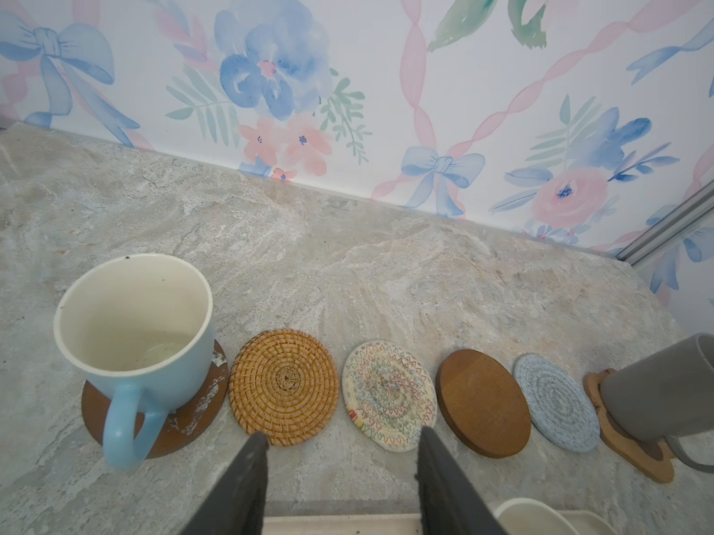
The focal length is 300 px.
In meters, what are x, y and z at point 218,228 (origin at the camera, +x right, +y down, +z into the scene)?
(-0.183, -0.047, 0.384)

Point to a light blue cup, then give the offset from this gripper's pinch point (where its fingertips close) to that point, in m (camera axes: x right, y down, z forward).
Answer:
[133, 324], offset (-0.168, -0.011, 0.129)

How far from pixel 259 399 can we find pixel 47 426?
6.22 inches

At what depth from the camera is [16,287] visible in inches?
10.38

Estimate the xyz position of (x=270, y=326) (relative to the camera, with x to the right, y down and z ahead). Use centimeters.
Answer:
(-9.6, 6.1, 32.2)

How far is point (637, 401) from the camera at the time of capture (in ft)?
1.19

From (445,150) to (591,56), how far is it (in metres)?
0.21

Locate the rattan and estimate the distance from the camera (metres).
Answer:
(284, 384), 0.284 metres

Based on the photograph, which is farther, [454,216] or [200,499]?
[454,216]

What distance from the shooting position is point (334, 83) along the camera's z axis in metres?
0.43

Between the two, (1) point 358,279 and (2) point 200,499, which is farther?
(1) point 358,279

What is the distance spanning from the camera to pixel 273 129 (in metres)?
0.46

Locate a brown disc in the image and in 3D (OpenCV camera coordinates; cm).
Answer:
[190, 416], at (-13.8, 11.6, 23.7)

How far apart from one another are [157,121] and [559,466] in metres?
0.66

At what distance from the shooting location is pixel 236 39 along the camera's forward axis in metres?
0.38

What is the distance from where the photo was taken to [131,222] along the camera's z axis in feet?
1.14

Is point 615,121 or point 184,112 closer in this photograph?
point 184,112

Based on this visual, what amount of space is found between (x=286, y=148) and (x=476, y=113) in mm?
300

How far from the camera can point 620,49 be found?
43.7cm

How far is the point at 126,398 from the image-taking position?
154mm
